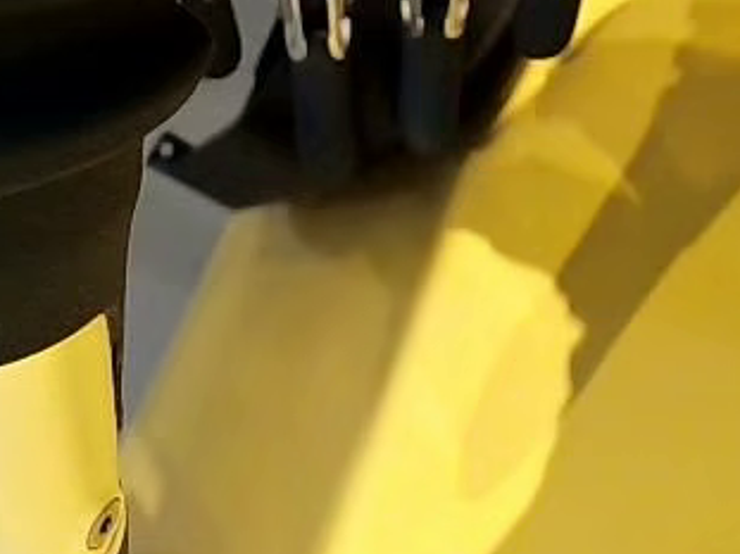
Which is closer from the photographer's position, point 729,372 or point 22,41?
point 22,41

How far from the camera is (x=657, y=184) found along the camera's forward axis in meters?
0.127

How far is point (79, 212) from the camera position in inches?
2.60

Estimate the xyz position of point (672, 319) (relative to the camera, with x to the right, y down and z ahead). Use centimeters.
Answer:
(4.7, 0.7, 11.6)

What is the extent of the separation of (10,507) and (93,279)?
0.094ft

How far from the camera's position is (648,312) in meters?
0.121

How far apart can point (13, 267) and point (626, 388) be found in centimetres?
9.1

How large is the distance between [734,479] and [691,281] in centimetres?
3.0

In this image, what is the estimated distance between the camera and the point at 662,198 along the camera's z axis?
0.413ft

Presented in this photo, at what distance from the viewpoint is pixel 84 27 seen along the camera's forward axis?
0.055 m

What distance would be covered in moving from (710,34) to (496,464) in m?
0.086

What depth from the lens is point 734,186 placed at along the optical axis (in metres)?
0.115

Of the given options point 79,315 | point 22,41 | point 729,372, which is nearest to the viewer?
point 22,41

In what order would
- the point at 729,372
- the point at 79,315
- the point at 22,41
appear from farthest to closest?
the point at 729,372, the point at 79,315, the point at 22,41

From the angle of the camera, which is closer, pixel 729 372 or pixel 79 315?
pixel 79 315

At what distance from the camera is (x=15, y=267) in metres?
0.066

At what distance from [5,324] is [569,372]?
0.091m

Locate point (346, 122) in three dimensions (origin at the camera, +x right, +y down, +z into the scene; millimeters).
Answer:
(-6, -36, 172)

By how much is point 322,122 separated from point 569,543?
10.0 centimetres

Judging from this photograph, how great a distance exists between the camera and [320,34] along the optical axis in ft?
0.473

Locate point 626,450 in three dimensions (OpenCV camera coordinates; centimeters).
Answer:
(3.9, 2.6, 11.6)

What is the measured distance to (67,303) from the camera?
7.2 cm
